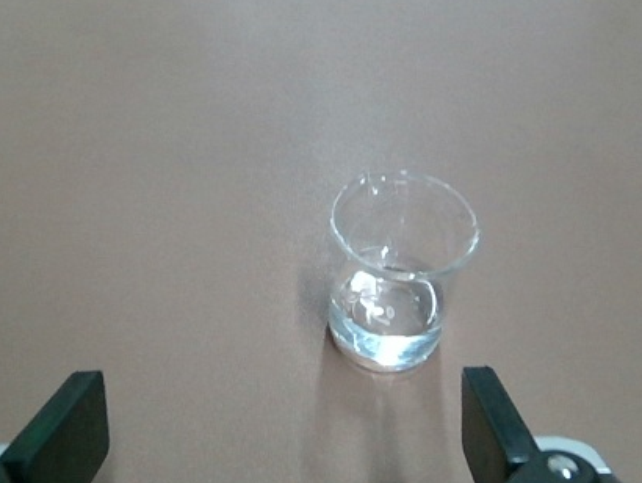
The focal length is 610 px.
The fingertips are five centimetres off the tabletop.
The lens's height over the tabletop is twenty centimetres.
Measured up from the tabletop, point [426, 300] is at three centimetres.
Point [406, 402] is zero centimetres above the tabletop.
